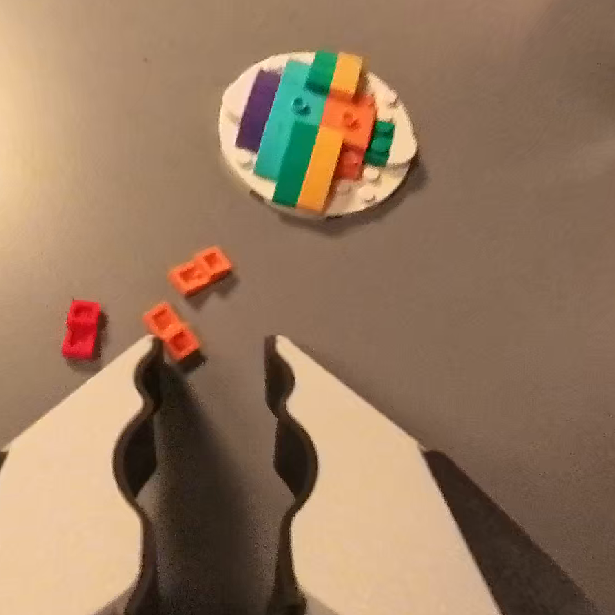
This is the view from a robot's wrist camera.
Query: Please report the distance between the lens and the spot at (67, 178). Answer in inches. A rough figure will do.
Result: 7 inches
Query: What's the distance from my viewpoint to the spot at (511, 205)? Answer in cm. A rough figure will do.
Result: 20 centimeters
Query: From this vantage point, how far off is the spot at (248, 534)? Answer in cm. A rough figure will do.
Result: 14 centimeters
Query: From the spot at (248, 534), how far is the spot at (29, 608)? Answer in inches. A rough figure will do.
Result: 3 inches
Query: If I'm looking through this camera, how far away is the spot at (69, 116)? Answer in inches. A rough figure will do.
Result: 7 inches
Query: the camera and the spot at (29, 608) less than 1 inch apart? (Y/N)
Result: N
